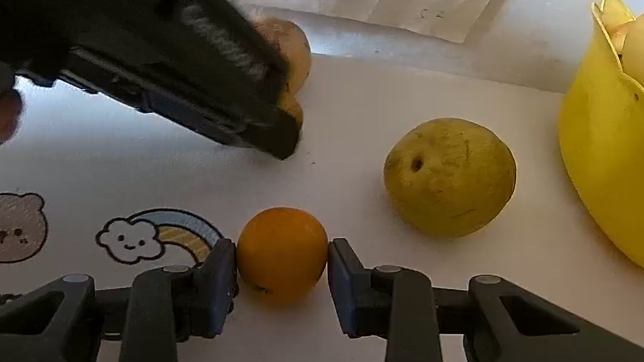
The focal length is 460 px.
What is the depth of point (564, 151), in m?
0.254
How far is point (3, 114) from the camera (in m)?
0.102
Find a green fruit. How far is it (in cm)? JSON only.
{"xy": [451, 173], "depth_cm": 17.3}
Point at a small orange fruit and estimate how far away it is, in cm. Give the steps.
Location: (281, 253)
Edges: (249, 285), (316, 219)
Size in the image = sqrt((316 - 249)^2 + (285 - 219)^2) = 94 px
Real size ≈ 2.9 cm
Depth = focal length * real size / size in the image = 460 * 2.9 / 94 = 14.2 cm
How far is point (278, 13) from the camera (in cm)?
24.8
